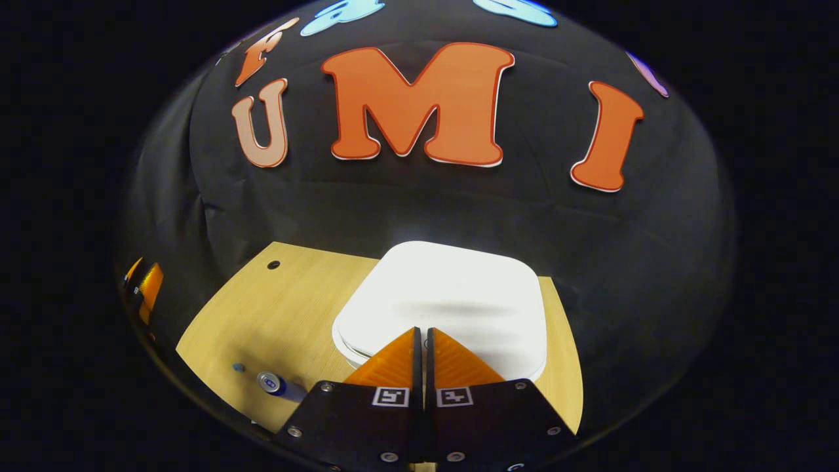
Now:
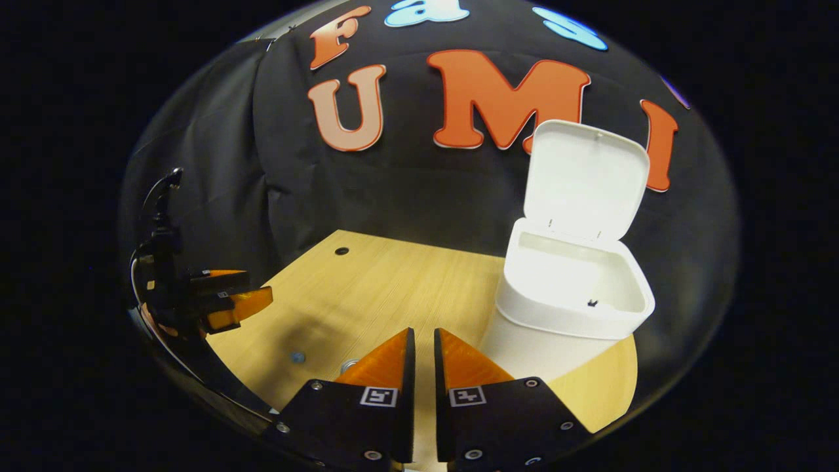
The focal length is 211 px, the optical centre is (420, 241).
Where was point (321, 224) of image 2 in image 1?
[255, 238]
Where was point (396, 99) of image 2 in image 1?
[297, 112]
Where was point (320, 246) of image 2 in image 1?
[255, 261]
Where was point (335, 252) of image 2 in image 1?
[268, 266]
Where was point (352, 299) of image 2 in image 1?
[277, 316]
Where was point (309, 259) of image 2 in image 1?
[245, 274]
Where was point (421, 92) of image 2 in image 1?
[318, 101]
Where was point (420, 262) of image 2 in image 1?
[340, 276]
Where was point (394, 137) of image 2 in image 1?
[298, 151]
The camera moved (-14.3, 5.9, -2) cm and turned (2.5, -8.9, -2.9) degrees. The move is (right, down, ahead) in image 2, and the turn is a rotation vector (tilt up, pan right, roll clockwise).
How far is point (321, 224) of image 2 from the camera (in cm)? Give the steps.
Match in image 1: (255, 238)
Lens distortion: too large to triangulate
Depth by eye ≈ 75.2 cm
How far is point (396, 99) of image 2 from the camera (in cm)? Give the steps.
Match in image 1: (297, 112)
Lens distortion: too large to triangulate
Depth by eye ≈ 38.6 cm
